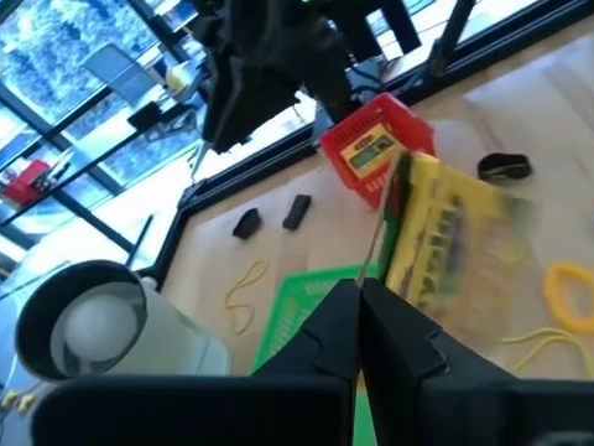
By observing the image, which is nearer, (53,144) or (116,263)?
(116,263)

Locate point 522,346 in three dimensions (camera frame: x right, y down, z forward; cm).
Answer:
(16.8, 9.1, 28.6)

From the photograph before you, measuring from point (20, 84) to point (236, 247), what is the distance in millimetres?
3573

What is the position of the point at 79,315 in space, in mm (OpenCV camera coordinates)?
(-190, 81, 359)

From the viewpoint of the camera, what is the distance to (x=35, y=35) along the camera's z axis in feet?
10.018

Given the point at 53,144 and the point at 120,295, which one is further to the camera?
the point at 53,144

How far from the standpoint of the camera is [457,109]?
523 millimetres

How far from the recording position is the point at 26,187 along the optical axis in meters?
2.419

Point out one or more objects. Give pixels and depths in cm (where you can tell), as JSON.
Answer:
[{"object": "red basket", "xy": [379, 140], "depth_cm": 53.2}, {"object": "yellow-green crayon box", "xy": [448, 233]}]

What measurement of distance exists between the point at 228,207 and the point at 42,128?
11.506 feet

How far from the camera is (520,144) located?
0.418 m

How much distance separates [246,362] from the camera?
1.449ft

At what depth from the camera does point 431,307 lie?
0.126 meters

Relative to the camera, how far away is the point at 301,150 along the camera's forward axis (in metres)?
0.671

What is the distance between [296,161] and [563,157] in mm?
405

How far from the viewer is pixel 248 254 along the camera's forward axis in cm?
58.2

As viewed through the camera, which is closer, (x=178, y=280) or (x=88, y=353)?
(x=88, y=353)

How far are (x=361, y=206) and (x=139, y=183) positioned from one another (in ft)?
12.417
